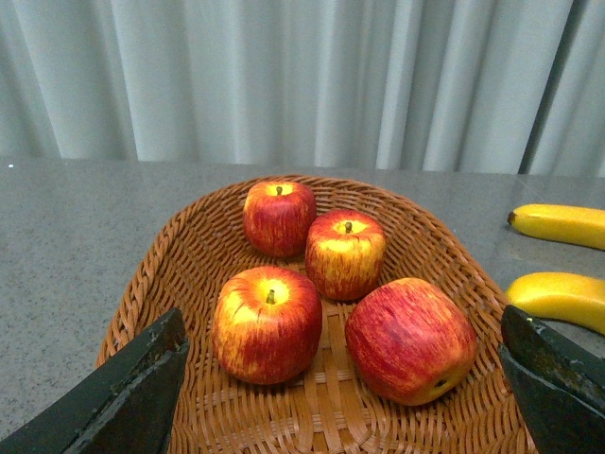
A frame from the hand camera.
Operator question: is the long yellow banana at [555, 222] on the right of the gripper? Write 1 for yes and 0 for no.
Answer:
1
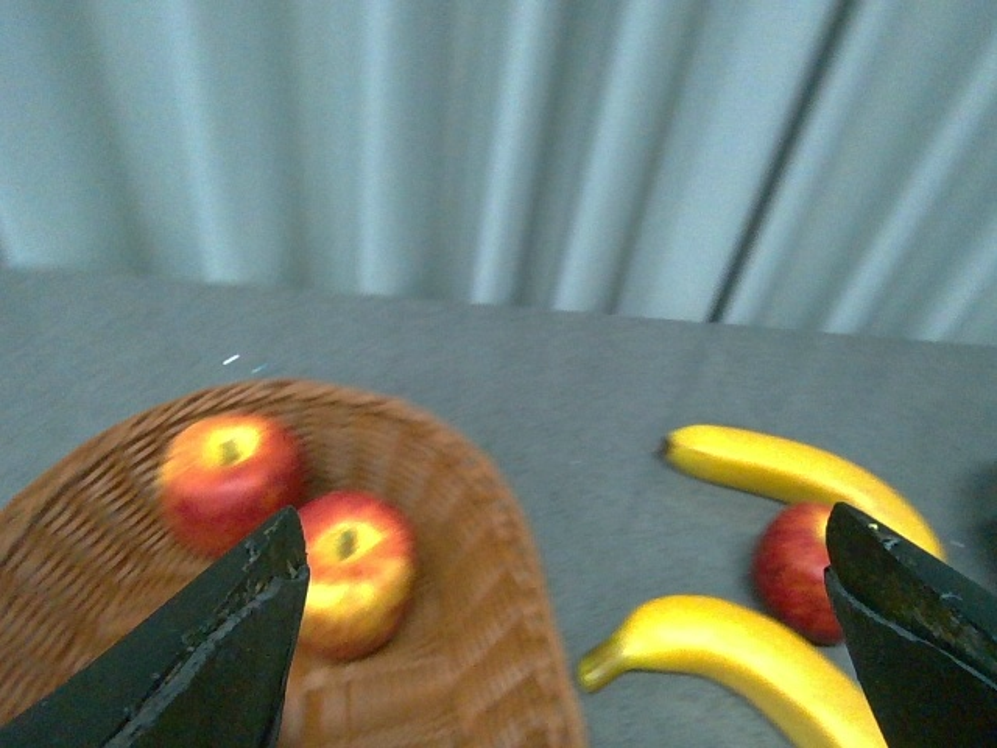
Operator question: is the long yellow banana at [759, 463] on the right of the gripper? Write 1 for yes and 0 for no.
Answer:
1
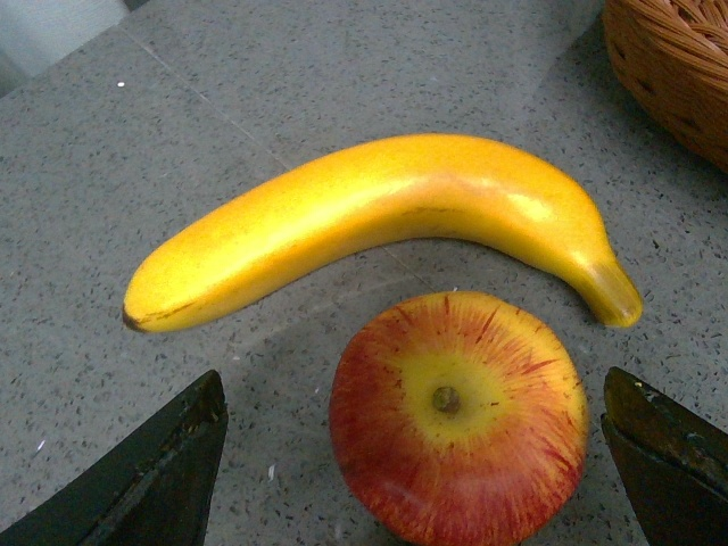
Operator question: is the long yellow banana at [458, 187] on the right of the gripper? Write 1 for yes and 0 for no.
Answer:
1
